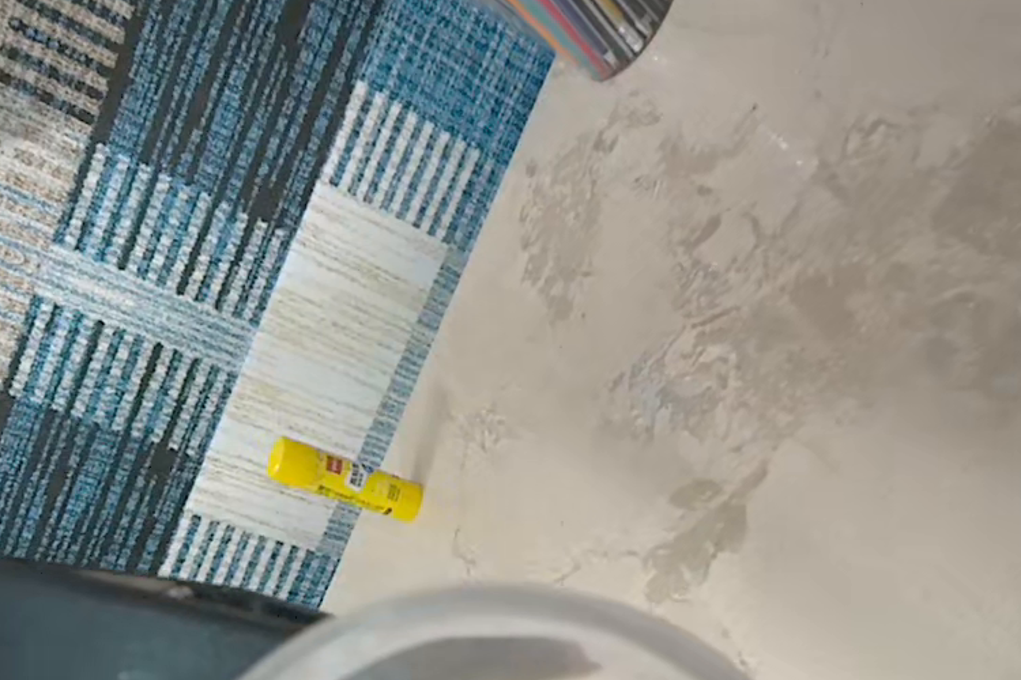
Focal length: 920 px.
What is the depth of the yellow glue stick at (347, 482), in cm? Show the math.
Real size ~ 9.8 cm
Edge pixels: (269, 455), (418, 508)
Apparent size = sqrt((418 - 269)**2 + (508 - 455)**2) = 158 px
Depth = focal length * real size / apparent size = 920 * 9.8 / 158 = 57.1 cm
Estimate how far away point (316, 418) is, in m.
0.72
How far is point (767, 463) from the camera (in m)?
0.35
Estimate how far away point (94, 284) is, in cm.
62.6
